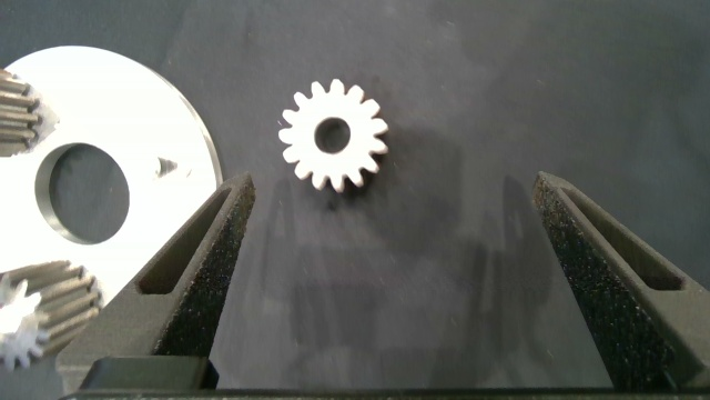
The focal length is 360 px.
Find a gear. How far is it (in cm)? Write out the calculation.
Position in the image: (336, 106)
Edge pixels: (309, 175), (362, 91)
Span in pixels = √((362 − 309)² + (175 − 91)²) = 99 px
True span ≈ 3.8 cm
Depth = focal length × true span / span in pixels = 360 × 3.8 / 99 = 13.8 cm
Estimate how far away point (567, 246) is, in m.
0.10
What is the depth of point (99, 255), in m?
0.17
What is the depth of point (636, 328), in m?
0.07
